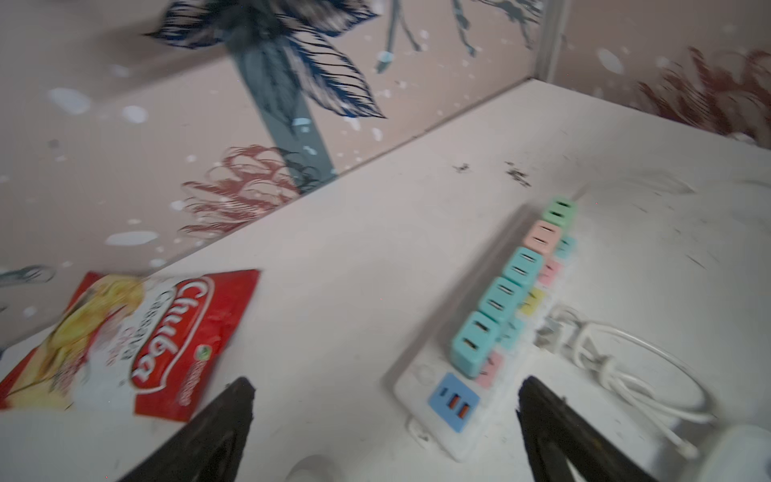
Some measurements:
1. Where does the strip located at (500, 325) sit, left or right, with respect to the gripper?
Right
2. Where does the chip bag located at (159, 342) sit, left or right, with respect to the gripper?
Left
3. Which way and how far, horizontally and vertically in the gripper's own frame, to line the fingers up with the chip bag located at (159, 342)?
Left 26.6 cm, down 16.5 cm
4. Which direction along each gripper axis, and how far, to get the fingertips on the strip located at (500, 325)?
Right 10.3 cm, down 8.2 cm, forward 11.3 cm
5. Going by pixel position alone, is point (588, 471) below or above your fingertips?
Below
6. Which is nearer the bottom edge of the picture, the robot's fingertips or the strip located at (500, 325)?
The robot's fingertips
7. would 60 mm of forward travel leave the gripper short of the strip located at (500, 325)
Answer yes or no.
Yes
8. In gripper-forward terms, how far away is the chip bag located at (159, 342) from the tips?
17.8 cm
